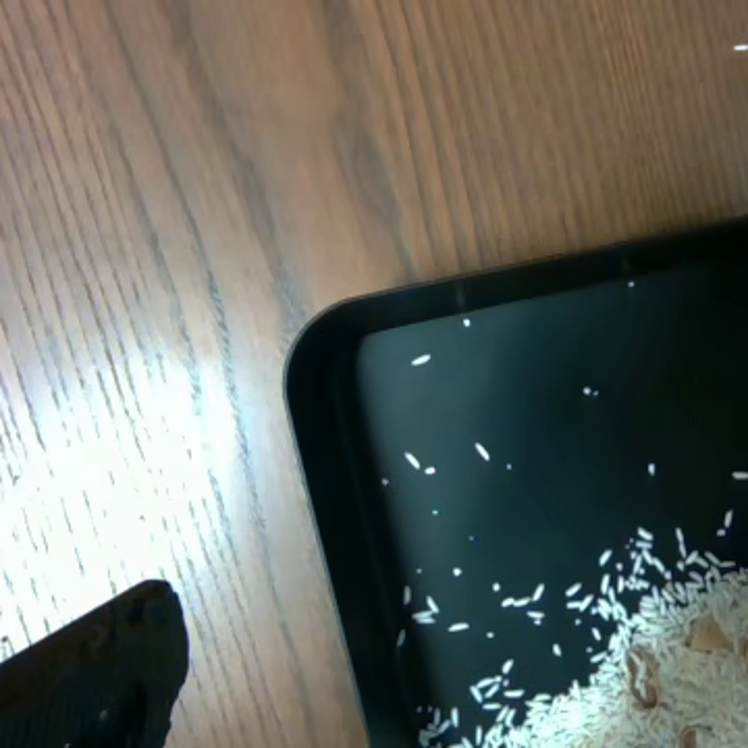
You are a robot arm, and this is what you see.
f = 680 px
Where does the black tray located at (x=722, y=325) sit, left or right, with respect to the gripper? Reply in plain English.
The black tray is positioned to the gripper's right.
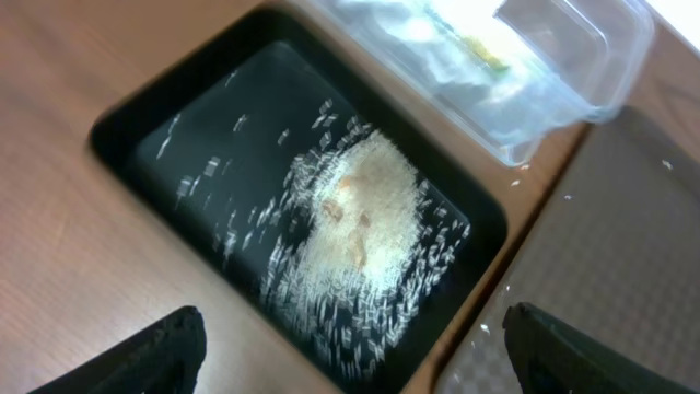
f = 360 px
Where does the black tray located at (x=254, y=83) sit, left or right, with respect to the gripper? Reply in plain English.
The black tray is positioned to the gripper's left.
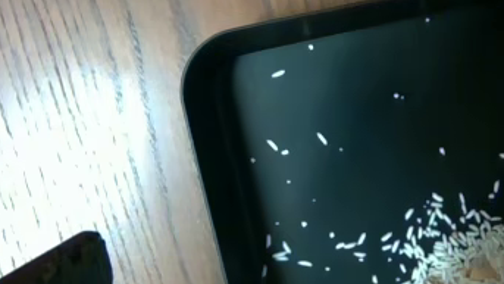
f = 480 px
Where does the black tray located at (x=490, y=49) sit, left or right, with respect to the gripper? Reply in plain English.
The black tray is positioned to the gripper's right.
